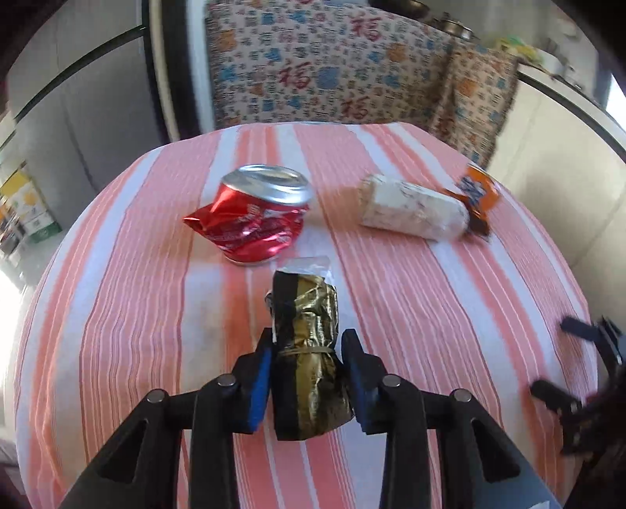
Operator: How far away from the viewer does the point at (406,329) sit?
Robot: 13.4 cm
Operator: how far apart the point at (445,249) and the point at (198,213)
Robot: 19.0 cm
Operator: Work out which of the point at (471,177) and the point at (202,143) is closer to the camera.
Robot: the point at (471,177)
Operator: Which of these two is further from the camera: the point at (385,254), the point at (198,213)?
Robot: the point at (385,254)
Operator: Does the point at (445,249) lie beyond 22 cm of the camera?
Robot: no
